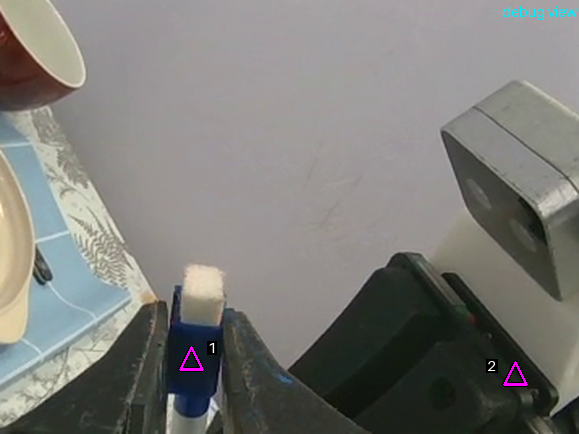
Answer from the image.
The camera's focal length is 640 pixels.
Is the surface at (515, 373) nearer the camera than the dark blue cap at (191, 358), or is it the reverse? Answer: the dark blue cap at (191, 358)
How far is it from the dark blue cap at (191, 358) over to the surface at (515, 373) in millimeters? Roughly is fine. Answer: 88 millimeters
